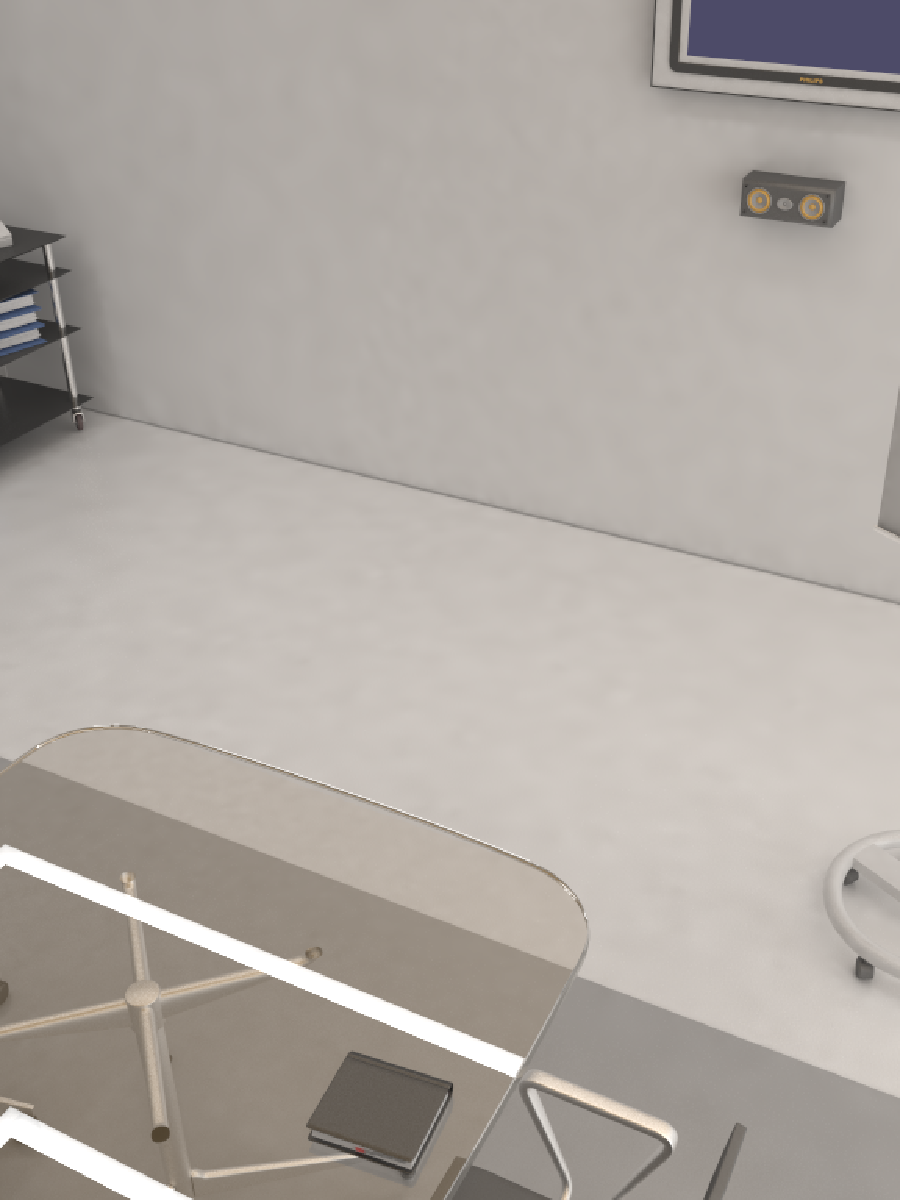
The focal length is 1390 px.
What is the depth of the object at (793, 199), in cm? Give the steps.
Edges: (741, 193), (842, 205)
Actual span: about 31.7 cm
Apparent span = sqrt((842 - 741)^2 + (205 - 193)^2) = 102 px
Depth = focal length * actual span / apparent span = 1390 * 31.7 / 102 = 432.0 cm
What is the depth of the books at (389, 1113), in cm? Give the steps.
Edges: (326, 1089), (433, 1130)
Actual span: about 18.3 cm
Apparent span = sqrt((433 - 326)^2 + (1130 - 1089)^2) = 115 px
Depth = focal length * actual span / apparent span = 1390 * 18.3 / 115 = 221.2 cm
